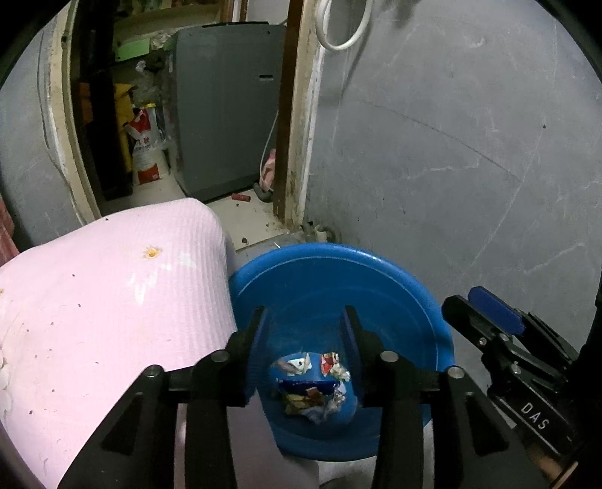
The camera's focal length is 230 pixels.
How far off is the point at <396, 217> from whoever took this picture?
around 0.620 m
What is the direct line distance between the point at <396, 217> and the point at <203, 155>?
around 0.782 m
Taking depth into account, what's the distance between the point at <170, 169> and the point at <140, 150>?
around 0.251 m
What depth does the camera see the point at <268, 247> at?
around 0.860 m
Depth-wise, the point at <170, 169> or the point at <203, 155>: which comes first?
the point at <203, 155>
